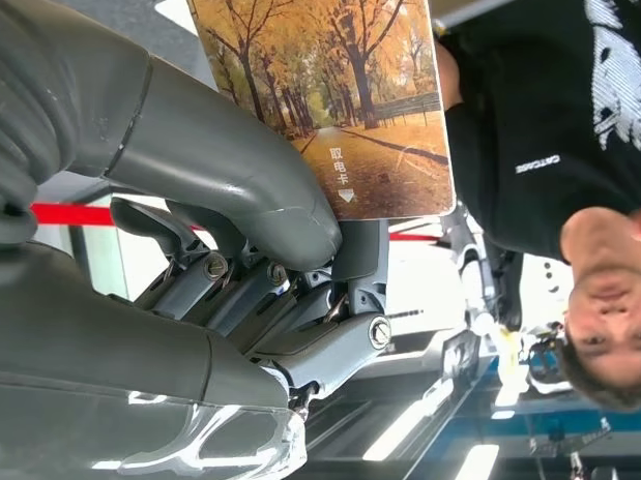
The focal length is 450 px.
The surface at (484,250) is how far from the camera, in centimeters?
The camera is 181.3 cm from the surface at (484,250).
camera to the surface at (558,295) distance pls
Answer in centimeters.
That's 172.4 cm.
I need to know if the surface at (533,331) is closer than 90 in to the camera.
Yes.
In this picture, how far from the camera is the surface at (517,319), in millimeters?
It's about 1799 mm away.
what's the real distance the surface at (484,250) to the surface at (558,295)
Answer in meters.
Best guess: 0.339 m.
